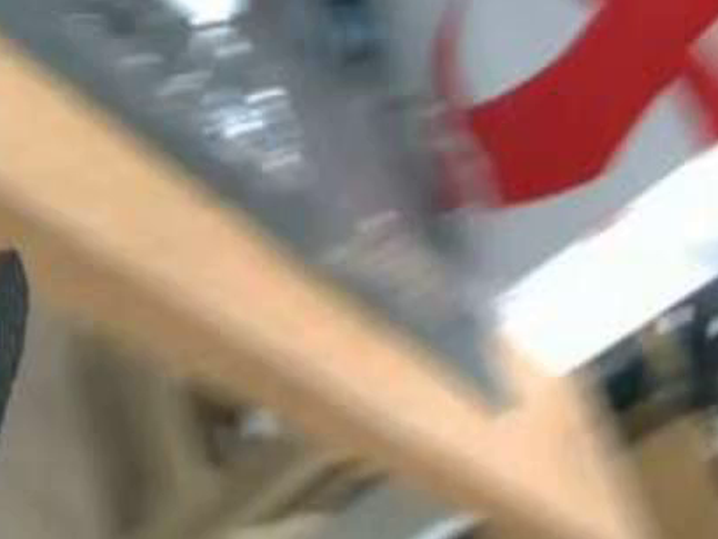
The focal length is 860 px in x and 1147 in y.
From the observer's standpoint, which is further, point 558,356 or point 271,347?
point 558,356

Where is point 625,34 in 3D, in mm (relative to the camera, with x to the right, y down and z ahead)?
(139, -93, 447)

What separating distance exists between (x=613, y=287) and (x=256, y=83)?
0.306 metres

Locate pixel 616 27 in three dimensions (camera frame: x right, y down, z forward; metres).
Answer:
(0.135, -0.096, 0.449)

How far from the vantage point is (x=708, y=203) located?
1.605 ft

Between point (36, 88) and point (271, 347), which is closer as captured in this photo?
point (36, 88)

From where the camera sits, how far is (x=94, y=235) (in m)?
0.194

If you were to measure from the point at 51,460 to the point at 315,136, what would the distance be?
1124 mm

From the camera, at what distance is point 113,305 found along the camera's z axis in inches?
8.17

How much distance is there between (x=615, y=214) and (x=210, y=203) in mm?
262

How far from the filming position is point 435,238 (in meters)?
0.429

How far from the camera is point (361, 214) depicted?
35.2cm

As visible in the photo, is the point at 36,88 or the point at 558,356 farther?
the point at 558,356

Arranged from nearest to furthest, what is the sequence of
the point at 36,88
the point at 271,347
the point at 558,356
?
the point at 36,88, the point at 271,347, the point at 558,356

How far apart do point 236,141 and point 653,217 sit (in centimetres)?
28.0

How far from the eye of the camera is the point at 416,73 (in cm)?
49.9

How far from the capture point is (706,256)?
1.868 ft

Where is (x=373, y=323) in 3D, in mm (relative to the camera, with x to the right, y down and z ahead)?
(5, 14, 325)

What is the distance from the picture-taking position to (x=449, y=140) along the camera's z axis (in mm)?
485

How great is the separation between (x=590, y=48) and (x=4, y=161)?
13.76 inches

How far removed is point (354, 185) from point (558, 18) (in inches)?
6.74

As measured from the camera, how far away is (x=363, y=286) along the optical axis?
0.324 m

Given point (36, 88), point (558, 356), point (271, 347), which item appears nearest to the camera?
point (36, 88)
